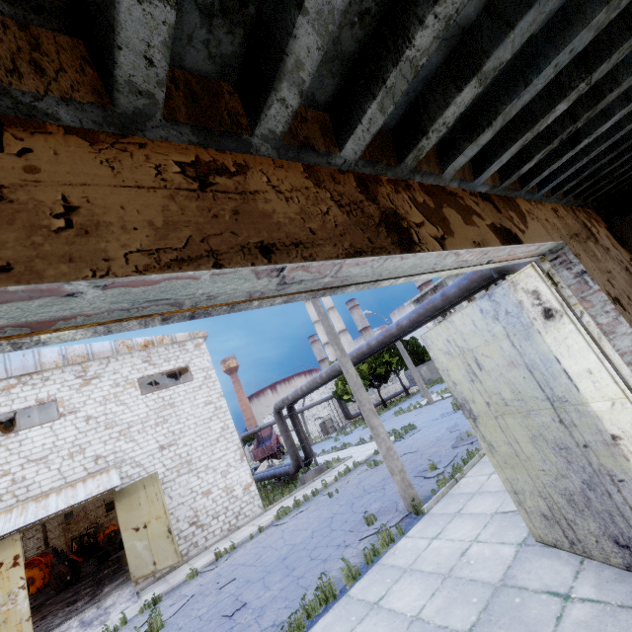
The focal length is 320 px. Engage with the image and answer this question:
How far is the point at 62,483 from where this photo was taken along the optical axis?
1431 centimetres

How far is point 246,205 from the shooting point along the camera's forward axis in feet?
4.22

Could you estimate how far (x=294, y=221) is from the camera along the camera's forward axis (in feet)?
4.56

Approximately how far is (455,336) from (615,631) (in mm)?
3787

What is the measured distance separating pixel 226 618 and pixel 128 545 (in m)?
9.37

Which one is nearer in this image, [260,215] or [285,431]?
[260,215]

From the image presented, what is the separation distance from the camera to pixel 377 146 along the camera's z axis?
6.21ft

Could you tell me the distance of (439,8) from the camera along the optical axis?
1225 millimetres

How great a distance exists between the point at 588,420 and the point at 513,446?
1.47 metres

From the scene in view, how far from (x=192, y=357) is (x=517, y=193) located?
19.7 metres

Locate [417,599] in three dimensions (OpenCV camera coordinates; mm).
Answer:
(1729, 4850, 5398)

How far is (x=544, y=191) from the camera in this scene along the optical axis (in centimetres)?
365

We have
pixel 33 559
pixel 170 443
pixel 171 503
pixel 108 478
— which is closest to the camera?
pixel 108 478

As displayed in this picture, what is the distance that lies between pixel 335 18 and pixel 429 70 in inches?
32.3

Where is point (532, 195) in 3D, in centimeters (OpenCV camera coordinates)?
(247, -138, 360)

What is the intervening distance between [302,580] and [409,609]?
12.2 feet

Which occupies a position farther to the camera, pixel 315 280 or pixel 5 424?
pixel 5 424

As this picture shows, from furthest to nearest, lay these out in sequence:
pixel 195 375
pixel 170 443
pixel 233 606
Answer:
1. pixel 195 375
2. pixel 170 443
3. pixel 233 606

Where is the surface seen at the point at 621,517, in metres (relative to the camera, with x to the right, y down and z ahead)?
(3.71, 2.45, 3.83)

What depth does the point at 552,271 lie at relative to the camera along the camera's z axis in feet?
12.1

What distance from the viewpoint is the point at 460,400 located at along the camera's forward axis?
5.81 m

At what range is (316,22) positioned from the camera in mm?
1085
